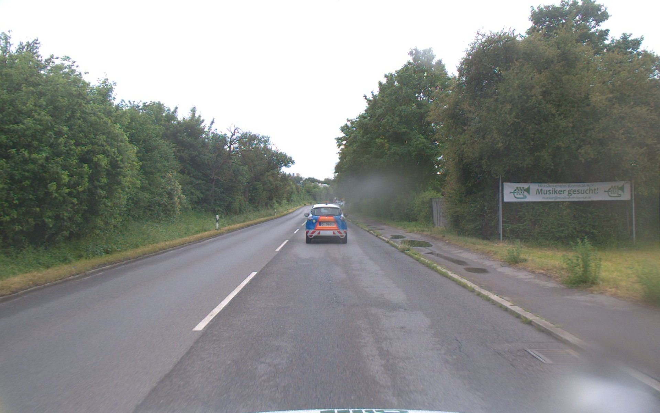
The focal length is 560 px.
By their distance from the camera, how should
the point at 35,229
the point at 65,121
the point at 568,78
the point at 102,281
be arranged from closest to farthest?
the point at 102,281 → the point at 35,229 → the point at 65,121 → the point at 568,78

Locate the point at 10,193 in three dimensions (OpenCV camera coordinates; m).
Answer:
(-9.34, -0.27, 15.95)

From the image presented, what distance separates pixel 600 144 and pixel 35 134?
1883 cm

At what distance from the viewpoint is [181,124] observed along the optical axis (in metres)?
48.2

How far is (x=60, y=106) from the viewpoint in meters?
17.1

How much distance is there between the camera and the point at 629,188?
2095 centimetres

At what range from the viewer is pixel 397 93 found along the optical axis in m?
47.7

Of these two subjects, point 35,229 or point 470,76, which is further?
point 470,76

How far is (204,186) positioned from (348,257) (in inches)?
1328

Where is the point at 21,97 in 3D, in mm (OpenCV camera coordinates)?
(-10112, -3246, 17870)

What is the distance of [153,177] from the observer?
31.3 meters

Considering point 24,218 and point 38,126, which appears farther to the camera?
point 38,126

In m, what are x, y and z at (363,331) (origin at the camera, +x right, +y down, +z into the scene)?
(0.35, 1.54, 6.99)

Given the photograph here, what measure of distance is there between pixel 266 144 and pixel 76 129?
184 feet

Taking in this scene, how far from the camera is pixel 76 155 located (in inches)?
657

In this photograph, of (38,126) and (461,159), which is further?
(461,159)

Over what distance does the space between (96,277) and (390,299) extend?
8.30 meters

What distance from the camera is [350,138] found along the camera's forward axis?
62.6m

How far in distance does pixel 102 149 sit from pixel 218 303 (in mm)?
11220

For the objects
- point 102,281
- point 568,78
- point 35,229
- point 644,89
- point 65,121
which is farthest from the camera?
point 644,89

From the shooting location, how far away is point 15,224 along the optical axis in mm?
16245

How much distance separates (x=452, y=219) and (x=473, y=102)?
6010mm

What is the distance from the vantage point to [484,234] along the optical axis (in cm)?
2267
